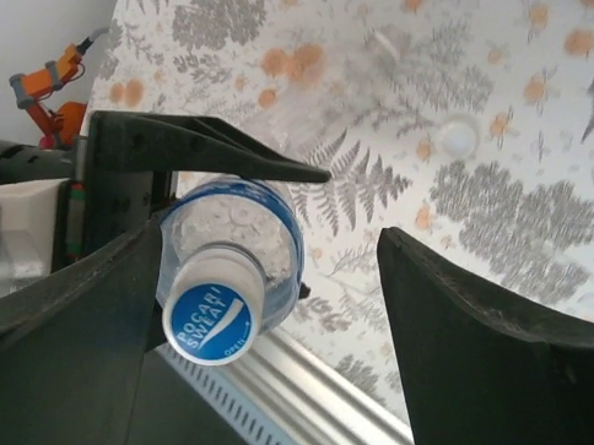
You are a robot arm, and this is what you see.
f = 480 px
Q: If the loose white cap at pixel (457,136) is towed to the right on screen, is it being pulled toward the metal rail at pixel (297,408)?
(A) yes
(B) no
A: (B) no
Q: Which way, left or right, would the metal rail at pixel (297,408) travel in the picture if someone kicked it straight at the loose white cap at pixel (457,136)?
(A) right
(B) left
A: (A) right
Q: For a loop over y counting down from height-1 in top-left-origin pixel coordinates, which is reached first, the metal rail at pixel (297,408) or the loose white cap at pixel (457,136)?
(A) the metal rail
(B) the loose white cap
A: (A) the metal rail
